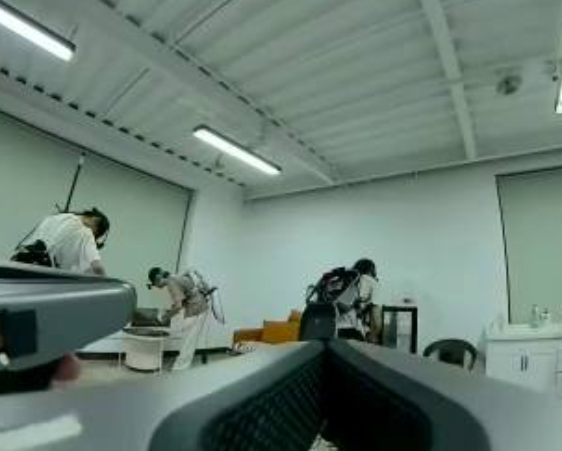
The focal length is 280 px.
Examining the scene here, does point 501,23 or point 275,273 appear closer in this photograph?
point 501,23

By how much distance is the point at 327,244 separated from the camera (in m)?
4.04

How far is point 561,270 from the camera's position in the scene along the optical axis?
2.18 meters

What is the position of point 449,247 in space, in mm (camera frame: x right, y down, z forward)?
(1995, 291, 2974)

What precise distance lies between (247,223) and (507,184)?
4.11 m

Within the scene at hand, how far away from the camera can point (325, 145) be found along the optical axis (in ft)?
11.14

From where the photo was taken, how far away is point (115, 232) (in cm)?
372.6

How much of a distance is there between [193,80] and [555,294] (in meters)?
4.27

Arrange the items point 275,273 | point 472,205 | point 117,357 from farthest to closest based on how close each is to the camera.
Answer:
1. point 275,273
2. point 117,357
3. point 472,205

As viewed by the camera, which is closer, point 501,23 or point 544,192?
point 501,23

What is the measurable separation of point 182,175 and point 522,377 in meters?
4.94

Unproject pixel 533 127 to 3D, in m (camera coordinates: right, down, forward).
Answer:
(2.693, -1.055, 2.192)

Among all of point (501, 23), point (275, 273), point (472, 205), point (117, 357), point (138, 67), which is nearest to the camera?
point (501, 23)

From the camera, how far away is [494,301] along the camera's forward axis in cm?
254.7

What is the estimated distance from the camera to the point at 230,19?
177.4 centimetres

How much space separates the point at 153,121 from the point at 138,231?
156.6 cm

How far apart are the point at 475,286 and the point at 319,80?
278.2 centimetres

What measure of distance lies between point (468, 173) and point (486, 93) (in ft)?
4.08

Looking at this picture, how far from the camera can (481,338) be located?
2.52 metres

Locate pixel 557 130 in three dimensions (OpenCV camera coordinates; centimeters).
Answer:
(303.6, -103.8, 211.8)

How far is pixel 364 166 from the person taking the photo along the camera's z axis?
3688 mm

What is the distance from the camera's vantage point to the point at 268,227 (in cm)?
480.4

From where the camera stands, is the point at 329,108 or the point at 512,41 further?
the point at 329,108
